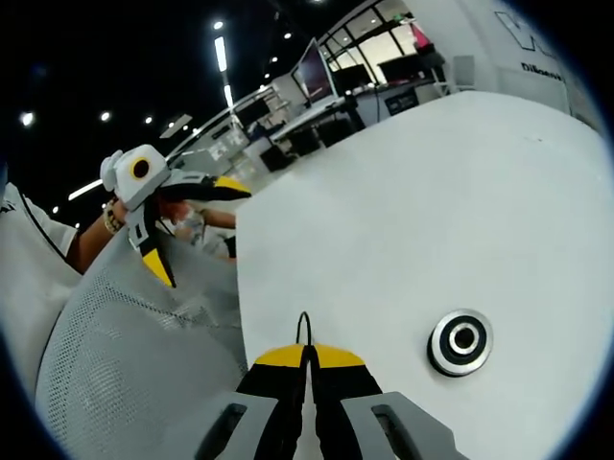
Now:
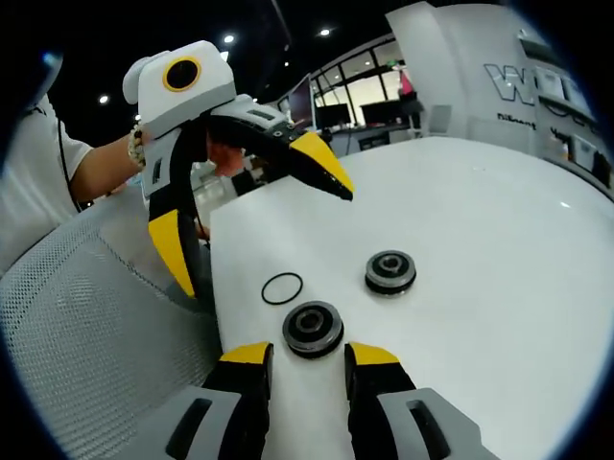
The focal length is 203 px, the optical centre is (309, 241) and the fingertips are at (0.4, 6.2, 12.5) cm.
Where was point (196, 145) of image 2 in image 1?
[155, 210]
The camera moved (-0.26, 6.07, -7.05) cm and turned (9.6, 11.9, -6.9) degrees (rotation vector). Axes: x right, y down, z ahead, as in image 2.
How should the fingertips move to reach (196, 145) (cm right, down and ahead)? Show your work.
Match in image 1: (155, 210)
Lens distortion: large, but it mostly cancels out here
Without the rotation = (155, 210) rotated by (-9.6, -11.9, 6.9) degrees = (84, 217)
Shift in x = 84 - 196 = -112 px
Pixels from centre = 84 - 309 = -225 px
Depth = (focal length · move right - pixels from centre · move ahead) / shift = (203 · (-0.26) - (-225) · (-7.05)) / (-112) = (-52.78 - 1586.25) / (-112) = -1639.03 / (-112) = 14.6 cm
Right of the camera ≈ -10.1 cm
Down from the camera ≈ -8.7 cm
From the fingertips = (right, down, depth) - fingertips = (-10.1, -8.7, 14.6) - (0.4, 6.2, 12.5) = (-10.5, -14.9, 2.1) cm
Between the fingers? no
